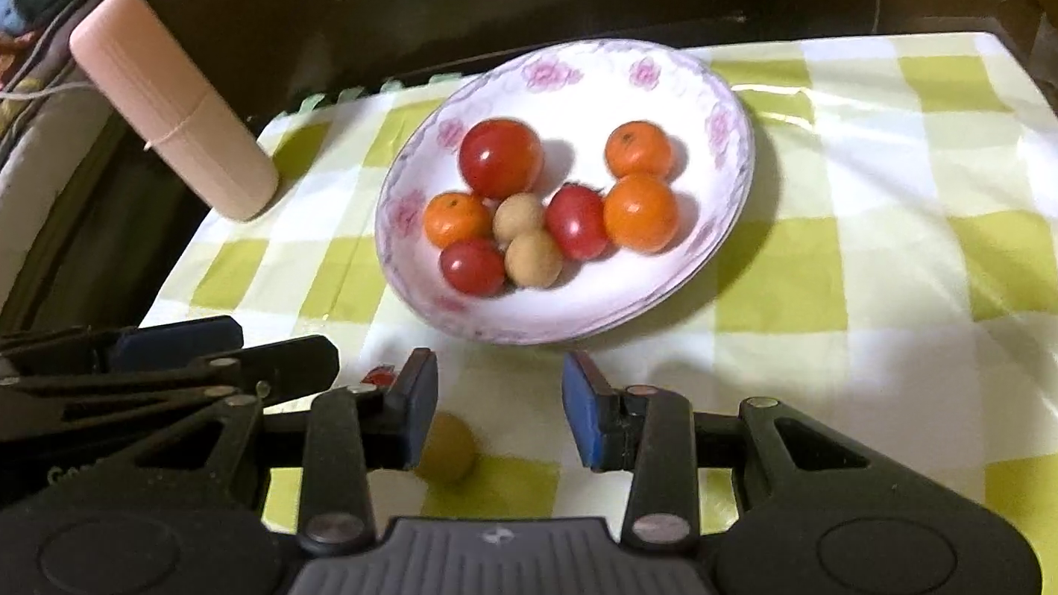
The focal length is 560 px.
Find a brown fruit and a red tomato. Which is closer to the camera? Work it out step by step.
Brown fruit: pixel (531, 256), depth ≈ 23.5 cm
Red tomato: pixel (498, 152), depth ≈ 26.3 cm
Depths: 23.5 < 26.3
Answer: brown fruit
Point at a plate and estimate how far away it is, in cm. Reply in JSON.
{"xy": [572, 92], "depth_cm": 30.9}
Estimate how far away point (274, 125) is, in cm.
45.8
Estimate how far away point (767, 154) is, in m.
0.248
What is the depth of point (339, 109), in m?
0.426
